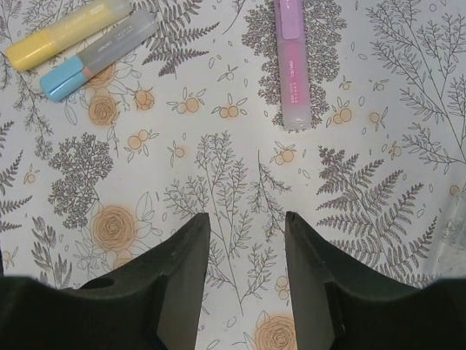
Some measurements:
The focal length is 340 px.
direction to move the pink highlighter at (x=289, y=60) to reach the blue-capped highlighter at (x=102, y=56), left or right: left
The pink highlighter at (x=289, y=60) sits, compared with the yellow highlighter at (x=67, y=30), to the right in the photo.
